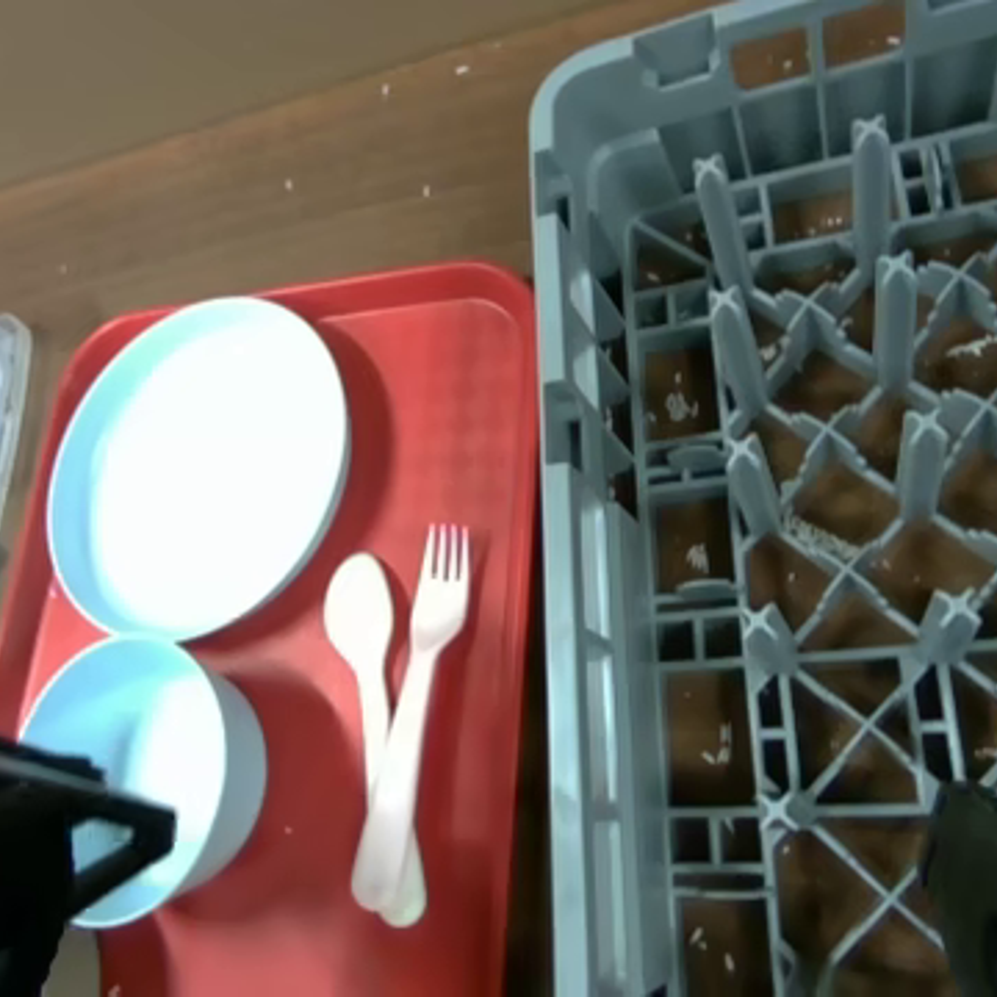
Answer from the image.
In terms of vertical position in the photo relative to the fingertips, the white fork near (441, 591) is further up.
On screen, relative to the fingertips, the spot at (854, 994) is lower.
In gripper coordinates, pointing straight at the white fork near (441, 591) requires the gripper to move down.
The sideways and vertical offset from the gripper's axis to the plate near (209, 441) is 6 in to the left and 4 in down.
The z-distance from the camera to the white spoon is 16 in.
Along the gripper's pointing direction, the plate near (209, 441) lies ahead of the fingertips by 15 in.
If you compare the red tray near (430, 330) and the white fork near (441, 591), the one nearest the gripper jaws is the white fork.
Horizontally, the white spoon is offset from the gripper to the left.
